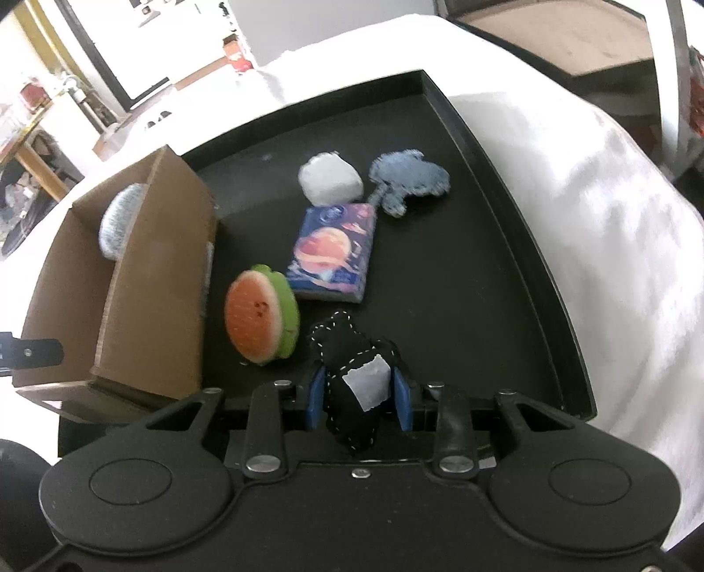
The range from the camera to point <455, 225> is 21.5 centimetres.
The distance from the camera to point <126, 86> exceeds that to point <272, 306> by 182.7 centimetres.
When point <413, 217> and point <243, 393> are compared by distance to the camera, the closer is point <243, 393>.
Judging by eye, point <370, 207> is 21.9 centimetres from the camera.
A straight line from point <126, 86> to point <272, 306> would be 341.4 centimetres long.
